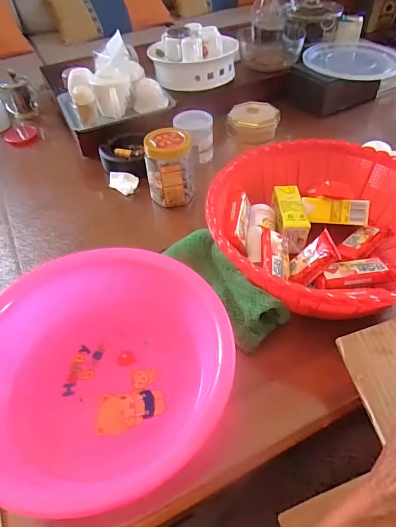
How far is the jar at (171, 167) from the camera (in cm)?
73.0
